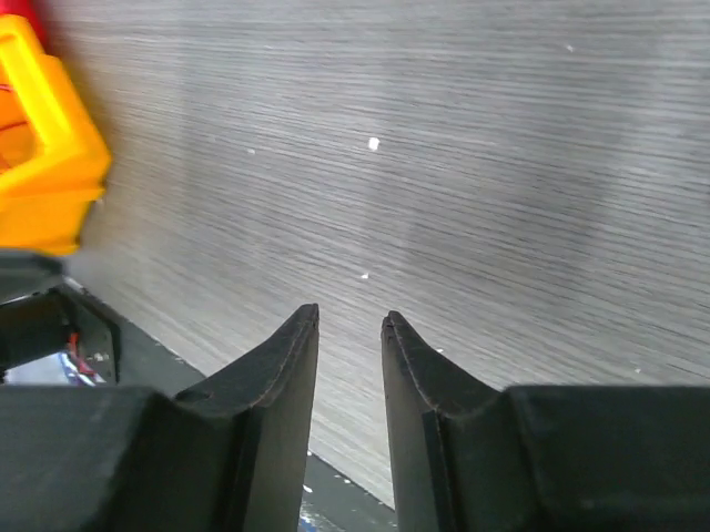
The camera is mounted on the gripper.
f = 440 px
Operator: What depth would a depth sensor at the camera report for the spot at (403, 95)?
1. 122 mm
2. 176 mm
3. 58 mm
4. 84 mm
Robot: 2
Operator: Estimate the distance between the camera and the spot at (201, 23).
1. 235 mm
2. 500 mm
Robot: 1
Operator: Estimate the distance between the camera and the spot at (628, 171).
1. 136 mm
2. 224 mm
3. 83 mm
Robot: 1
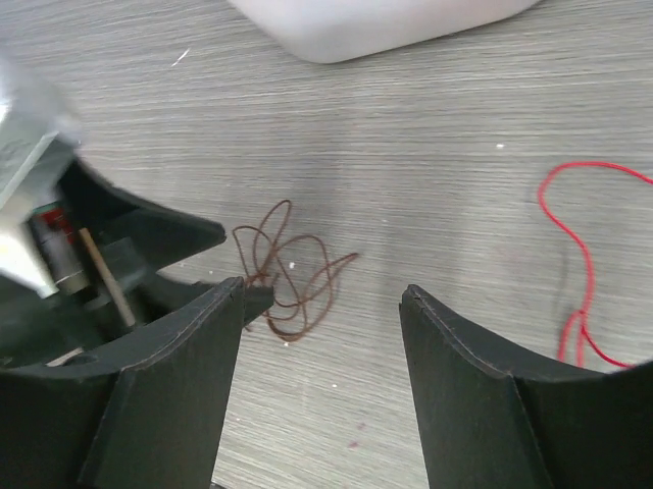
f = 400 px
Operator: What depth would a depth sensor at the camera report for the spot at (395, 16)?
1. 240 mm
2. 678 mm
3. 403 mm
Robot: 1
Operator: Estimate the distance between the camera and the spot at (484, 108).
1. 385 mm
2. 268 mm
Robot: 2
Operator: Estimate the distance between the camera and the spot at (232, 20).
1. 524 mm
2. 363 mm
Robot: 2
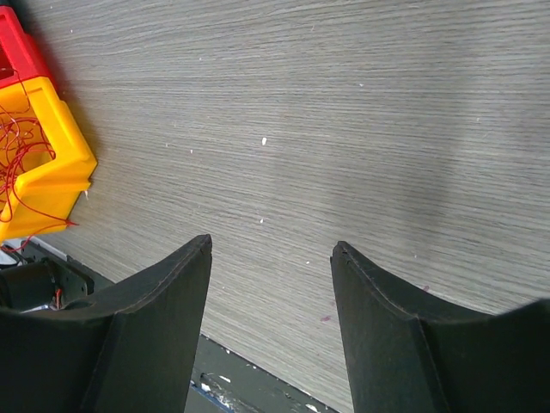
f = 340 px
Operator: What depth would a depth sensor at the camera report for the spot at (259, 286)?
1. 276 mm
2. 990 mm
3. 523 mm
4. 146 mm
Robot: 1
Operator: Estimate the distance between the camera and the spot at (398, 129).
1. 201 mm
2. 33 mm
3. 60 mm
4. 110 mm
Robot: 1
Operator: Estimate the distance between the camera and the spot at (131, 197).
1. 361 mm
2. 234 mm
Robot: 1
